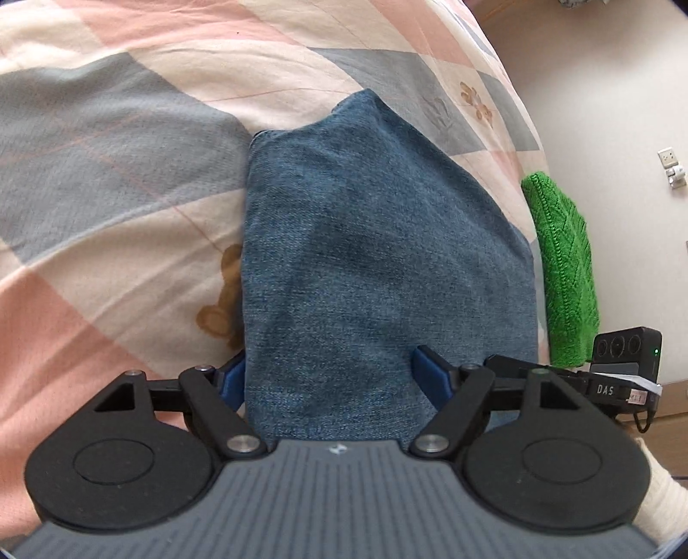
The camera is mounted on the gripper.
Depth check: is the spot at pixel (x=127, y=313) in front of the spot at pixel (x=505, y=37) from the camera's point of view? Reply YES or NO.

YES

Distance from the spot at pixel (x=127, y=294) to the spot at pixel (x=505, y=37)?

approx. 86.2 inches

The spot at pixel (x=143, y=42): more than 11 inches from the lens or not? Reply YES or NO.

NO

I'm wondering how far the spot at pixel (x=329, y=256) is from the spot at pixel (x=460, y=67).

approx. 14.4 inches

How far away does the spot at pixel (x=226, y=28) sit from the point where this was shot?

approx. 6.8 inches

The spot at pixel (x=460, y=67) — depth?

approx. 13.0 inches

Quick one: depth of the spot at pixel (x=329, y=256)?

approx. 5.1 inches

